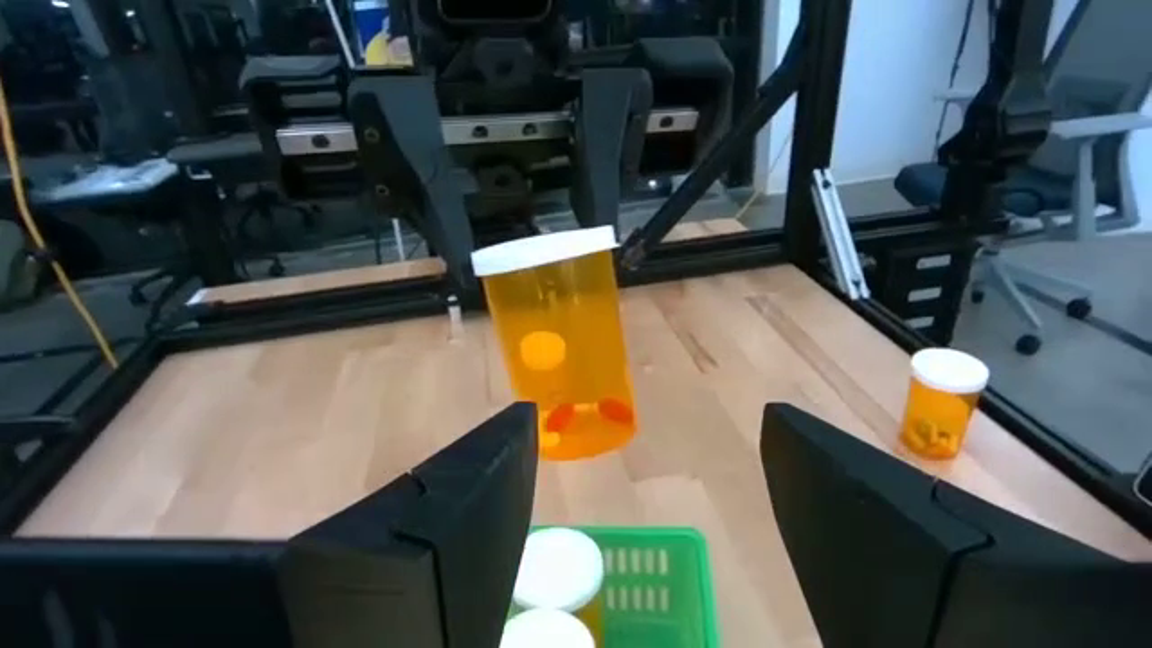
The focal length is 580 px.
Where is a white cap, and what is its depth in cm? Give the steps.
Location: (537, 251)
Edges: (472, 264), (615, 235)
Size in pixels = √((615 − 472)² + (264 − 235)²) = 146 px
Real size ≈ 4.2 cm
Depth = focal length × real size / size in pixels = 580 × 4.2 / 146 = 16.7 cm
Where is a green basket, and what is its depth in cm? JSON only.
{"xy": [657, 575], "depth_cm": 30.5}
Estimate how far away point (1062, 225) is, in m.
1.931
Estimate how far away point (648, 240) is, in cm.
66.7
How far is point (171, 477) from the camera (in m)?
0.445
